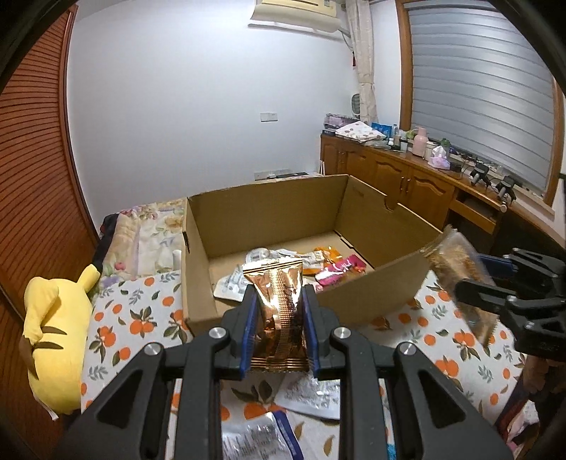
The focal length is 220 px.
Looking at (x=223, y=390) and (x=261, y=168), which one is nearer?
(x=223, y=390)

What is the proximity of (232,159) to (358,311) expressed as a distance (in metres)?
1.98

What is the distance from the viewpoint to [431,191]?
44.94 inches

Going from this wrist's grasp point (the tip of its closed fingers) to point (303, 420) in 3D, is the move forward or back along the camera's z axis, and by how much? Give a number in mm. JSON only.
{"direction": "forward", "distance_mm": 31}

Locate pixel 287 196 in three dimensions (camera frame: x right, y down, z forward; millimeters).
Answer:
(11, -67, 376)

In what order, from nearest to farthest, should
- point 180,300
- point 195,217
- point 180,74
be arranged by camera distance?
1. point 180,300
2. point 195,217
3. point 180,74

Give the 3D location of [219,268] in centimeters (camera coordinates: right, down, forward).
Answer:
(-10.4, 5.6, 35.4)

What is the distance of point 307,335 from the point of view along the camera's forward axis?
0.09m

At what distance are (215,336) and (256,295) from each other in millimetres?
38

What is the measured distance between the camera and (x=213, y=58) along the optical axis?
4.417ft

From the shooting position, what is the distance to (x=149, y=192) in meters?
1.74

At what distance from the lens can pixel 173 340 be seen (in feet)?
0.78

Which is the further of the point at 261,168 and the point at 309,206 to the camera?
the point at 261,168

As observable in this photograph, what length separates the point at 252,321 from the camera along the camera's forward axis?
0.09 metres

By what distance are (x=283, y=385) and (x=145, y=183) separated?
205.2 cm

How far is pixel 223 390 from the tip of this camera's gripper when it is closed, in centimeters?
16.0

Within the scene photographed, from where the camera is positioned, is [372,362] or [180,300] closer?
[372,362]

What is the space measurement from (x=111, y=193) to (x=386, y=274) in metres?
2.23

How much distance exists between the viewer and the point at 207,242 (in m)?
0.36

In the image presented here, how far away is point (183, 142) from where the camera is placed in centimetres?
166.3

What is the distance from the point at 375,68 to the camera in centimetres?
153.3

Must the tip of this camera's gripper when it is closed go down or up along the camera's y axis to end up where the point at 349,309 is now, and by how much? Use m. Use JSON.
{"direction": "down", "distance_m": 0.040}

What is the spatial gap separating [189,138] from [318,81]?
1391 millimetres

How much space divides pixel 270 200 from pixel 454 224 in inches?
56.22

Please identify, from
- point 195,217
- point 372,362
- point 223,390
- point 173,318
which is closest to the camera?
point 372,362

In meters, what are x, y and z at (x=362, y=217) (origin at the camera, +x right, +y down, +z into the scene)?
(0.146, -0.032, 0.372)

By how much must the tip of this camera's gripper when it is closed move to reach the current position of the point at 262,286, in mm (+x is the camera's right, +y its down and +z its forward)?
(-10, -7, -12)
